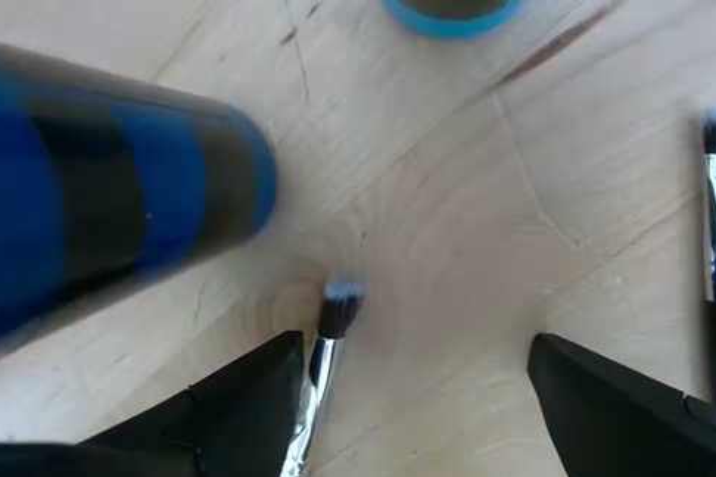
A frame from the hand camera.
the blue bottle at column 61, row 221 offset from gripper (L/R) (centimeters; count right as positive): -4.0
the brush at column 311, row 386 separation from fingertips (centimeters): 2.6
